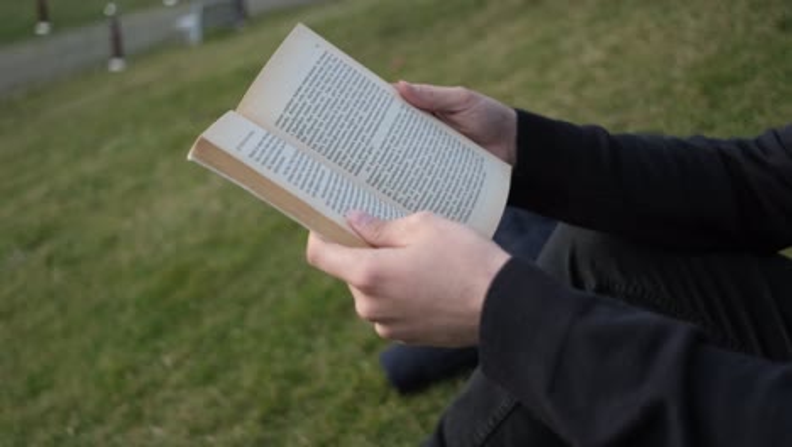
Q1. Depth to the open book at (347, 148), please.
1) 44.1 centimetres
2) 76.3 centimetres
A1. 2)

